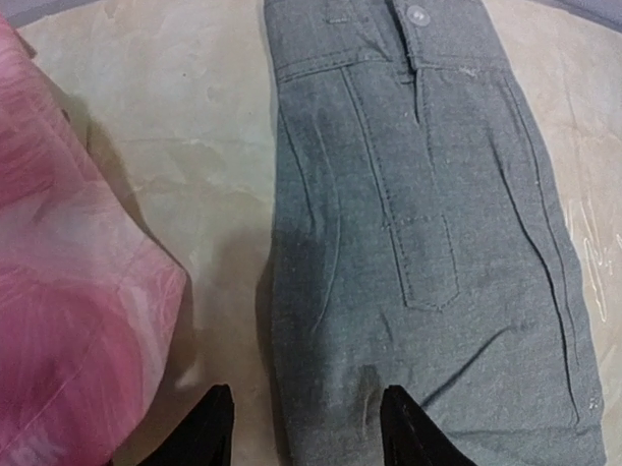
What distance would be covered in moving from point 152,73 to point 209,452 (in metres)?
0.151

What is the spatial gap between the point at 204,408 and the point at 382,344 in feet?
0.237

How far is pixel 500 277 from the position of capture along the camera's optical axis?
129 millimetres

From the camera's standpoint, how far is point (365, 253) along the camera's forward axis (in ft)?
0.422

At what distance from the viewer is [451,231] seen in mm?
130

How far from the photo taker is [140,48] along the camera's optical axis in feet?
0.455

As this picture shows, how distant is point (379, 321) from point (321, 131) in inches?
3.03

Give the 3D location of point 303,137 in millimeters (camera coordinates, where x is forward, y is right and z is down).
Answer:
(133, -3, -38)

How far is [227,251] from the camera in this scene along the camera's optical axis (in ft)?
0.421

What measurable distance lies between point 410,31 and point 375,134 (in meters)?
0.058

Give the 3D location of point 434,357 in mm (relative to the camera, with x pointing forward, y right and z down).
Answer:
(125, 48, 49)

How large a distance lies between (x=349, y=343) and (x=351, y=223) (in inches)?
1.78

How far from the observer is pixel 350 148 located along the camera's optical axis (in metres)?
0.133

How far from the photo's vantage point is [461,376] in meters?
0.123

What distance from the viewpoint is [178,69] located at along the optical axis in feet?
0.451

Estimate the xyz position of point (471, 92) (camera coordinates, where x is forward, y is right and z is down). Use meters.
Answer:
(0.138, 0.074, -0.064)

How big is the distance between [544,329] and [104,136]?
0.214 metres

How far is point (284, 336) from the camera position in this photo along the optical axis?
0.123 meters
